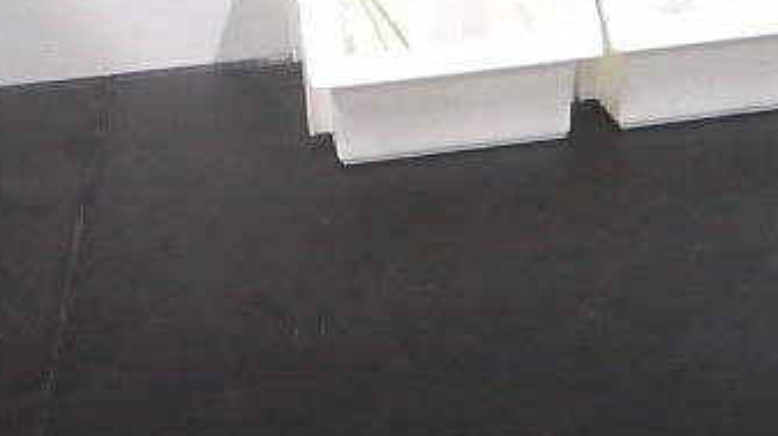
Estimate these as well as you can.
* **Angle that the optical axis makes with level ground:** 26 degrees
